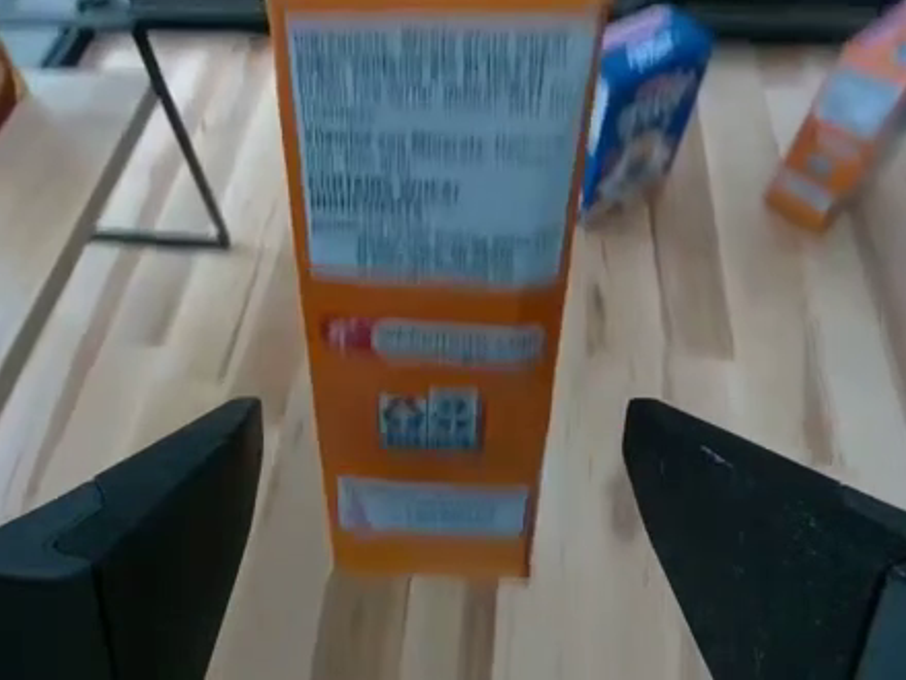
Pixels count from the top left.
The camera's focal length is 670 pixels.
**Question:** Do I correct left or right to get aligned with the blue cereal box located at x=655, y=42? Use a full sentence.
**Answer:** Compared with the jaws, the blue cereal box located at x=655, y=42 is off to the right.

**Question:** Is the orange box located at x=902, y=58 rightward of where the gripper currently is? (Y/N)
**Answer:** Y

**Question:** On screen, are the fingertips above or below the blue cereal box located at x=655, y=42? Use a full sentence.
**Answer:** The fingertips appear below the blue cereal box located at x=655, y=42 in the image.

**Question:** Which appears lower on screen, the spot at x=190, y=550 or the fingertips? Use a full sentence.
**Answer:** In the image, the spot at x=190, y=550 appears lower than the fingertips.

